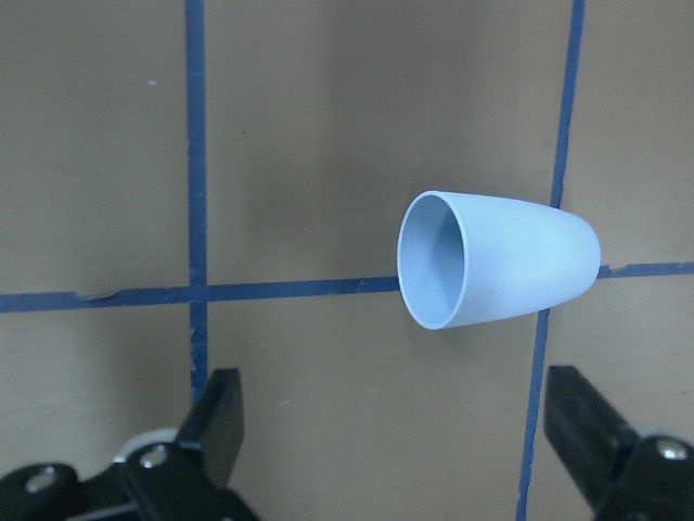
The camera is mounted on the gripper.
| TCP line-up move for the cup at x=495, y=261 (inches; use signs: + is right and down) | [+2.2, -0.7] |
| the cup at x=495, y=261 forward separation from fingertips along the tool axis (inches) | 4.1 |
